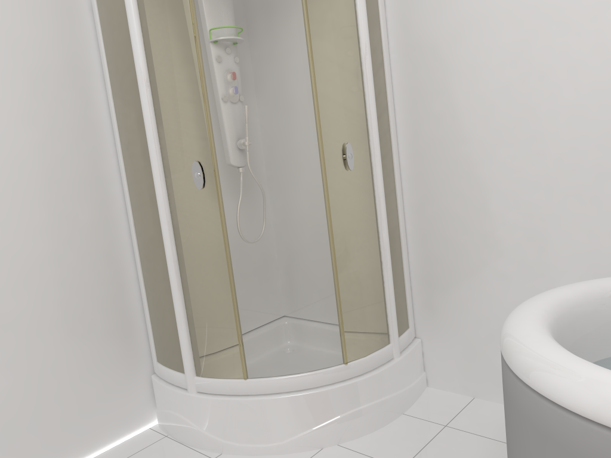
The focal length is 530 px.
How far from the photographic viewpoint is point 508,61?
1974 millimetres

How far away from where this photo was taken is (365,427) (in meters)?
2.14

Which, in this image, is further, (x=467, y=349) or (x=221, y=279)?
(x=467, y=349)

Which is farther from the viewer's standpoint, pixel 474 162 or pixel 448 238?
pixel 448 238

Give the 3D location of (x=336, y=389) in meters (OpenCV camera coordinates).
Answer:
(0.12, 0.63, 2.08)

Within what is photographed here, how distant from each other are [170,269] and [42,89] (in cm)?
86

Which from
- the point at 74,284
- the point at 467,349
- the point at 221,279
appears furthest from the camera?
the point at 467,349

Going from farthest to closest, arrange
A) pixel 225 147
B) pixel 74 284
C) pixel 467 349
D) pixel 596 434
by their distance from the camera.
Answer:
1. pixel 225 147
2. pixel 467 349
3. pixel 74 284
4. pixel 596 434

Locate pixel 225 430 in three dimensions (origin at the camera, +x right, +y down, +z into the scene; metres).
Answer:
(-0.32, 0.81, 2.12)

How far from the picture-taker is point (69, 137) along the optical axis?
215cm

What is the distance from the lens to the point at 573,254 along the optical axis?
1.95 meters

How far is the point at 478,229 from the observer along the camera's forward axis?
2.18 meters

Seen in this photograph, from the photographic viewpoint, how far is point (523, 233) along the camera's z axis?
2.06 m

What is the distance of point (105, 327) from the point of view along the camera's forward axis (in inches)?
89.4

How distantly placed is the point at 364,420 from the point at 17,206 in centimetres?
159

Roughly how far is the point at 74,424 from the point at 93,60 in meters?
1.51

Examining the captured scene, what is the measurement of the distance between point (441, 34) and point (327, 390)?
1.49 metres

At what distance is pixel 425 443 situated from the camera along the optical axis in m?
2.04

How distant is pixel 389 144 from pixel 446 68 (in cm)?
38

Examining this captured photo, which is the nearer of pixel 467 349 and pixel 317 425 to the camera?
pixel 317 425

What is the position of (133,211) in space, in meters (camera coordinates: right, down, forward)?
(-0.73, -0.08, 2.27)

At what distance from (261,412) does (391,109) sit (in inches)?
53.9

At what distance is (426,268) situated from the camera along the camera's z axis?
2377mm
